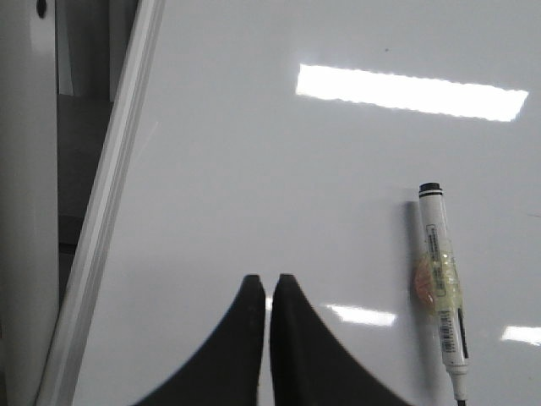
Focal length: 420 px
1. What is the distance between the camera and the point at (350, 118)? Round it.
12 inches
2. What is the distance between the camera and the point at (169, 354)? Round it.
10 inches
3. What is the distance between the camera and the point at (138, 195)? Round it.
11 inches
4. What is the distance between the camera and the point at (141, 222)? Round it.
11 inches
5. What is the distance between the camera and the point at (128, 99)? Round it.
12 inches
